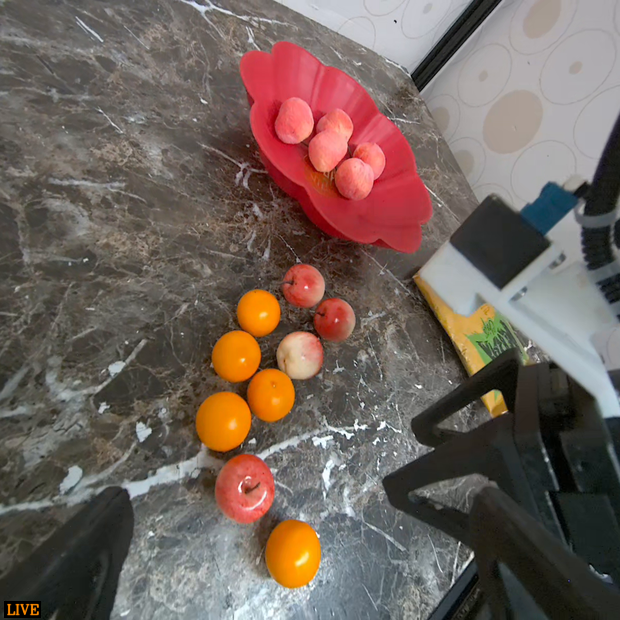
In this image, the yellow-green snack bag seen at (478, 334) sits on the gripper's right.
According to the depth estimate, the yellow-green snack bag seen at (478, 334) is 423 mm from the camera.
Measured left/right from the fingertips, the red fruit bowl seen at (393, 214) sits 114 mm right.
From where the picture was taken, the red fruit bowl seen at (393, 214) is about 423 mm away.
